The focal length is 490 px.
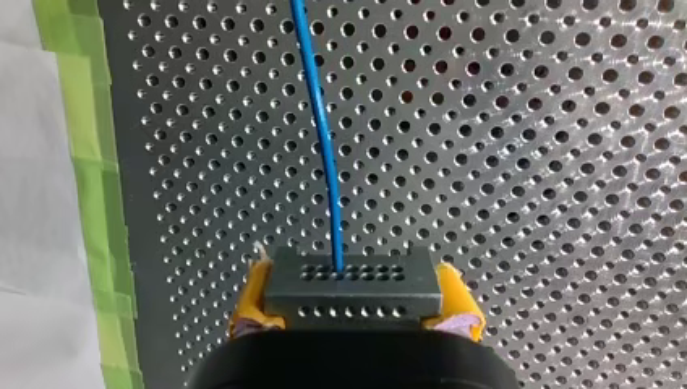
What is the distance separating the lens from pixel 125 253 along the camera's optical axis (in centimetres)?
42.2

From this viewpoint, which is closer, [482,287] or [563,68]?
[563,68]

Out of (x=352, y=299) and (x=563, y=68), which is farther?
(x=563, y=68)

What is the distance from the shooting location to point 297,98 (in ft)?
1.103

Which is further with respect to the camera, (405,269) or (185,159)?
(185,159)

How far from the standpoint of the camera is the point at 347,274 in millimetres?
118

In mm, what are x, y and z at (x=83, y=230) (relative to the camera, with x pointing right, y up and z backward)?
(-225, -20, -421)

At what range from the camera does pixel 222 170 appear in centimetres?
37.0

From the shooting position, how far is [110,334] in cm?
46.8

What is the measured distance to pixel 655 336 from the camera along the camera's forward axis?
364 millimetres

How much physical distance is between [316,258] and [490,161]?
0.240 m

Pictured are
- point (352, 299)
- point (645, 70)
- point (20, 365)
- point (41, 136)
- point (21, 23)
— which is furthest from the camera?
point (20, 365)

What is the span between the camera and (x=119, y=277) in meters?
0.435

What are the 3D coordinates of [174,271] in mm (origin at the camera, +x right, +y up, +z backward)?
(-147, -54, -421)

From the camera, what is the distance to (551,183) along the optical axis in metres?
0.330

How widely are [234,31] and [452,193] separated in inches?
7.29

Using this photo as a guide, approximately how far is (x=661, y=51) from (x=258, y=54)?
0.248 m

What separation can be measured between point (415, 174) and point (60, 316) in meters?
0.373

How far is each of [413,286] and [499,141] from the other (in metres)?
0.237

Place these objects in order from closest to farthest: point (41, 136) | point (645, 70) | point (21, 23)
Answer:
point (645, 70) < point (21, 23) < point (41, 136)

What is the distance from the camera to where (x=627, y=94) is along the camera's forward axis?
30.0cm

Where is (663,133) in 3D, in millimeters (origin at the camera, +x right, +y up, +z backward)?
(198, 46, -304)

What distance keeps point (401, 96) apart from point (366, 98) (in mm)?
23
